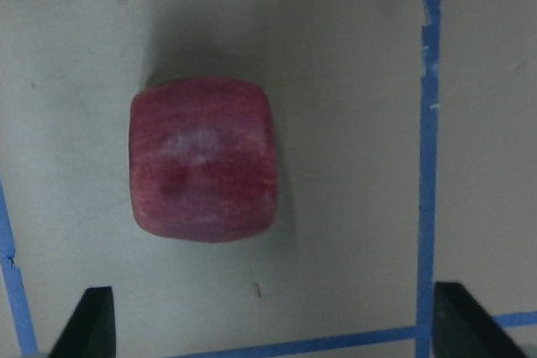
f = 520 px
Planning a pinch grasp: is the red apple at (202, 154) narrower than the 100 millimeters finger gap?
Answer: Yes.
